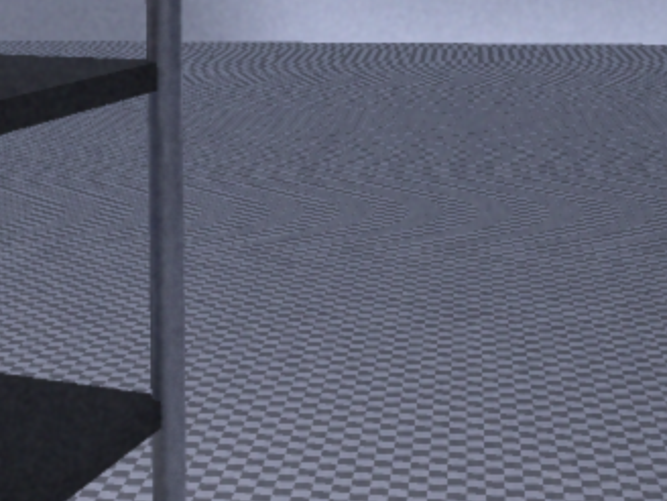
**Pick the nearer of the surface at column 255, row 422 and the surface at column 344, row 178.**
the surface at column 255, row 422

**Find which of the surface at column 182, row 396 and the surface at column 495, row 455 lies farther from the camera.**
the surface at column 495, row 455

**Give the 3D distance separating the surface at column 57, row 499 and the surface at column 344, row 178. Round it. Write numbers in words.**
two hundred four centimetres

**Judge whether the surface at column 57, row 499 lies more than 39 centimetres away from the camera. Answer yes or no.**
yes

**Find the real distance, not the image one, between the surface at column 182, row 396 and the surface at column 255, row 422. Round it. Write numbers in words.**
seventy-eight centimetres

**please estimate depth for the surface at column 98, row 62
Round it. Write numbers in words.**
fifty-four centimetres

**Straight-line distance, the surface at column 495, row 455 to the surface at column 98, row 62? Round it. Write numbers in words.**
eighty-two centimetres

